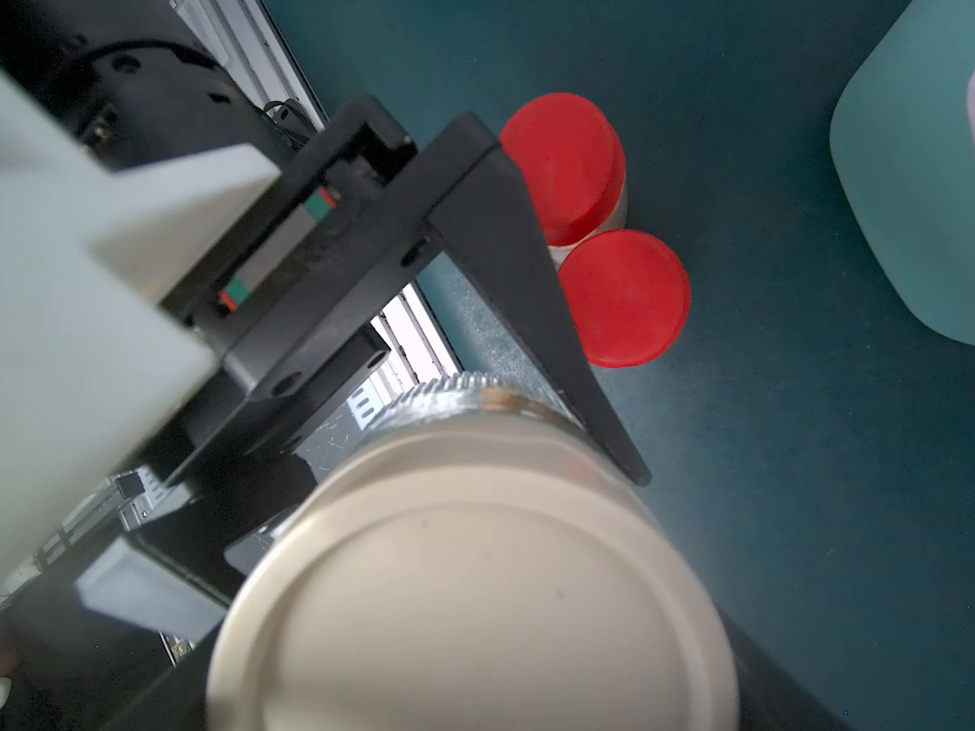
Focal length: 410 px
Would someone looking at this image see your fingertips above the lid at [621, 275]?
no
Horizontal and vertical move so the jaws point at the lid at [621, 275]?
0.075 m to the right, 0.030 m up
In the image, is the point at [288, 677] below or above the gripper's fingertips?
below
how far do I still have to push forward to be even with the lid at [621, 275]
0.139 m
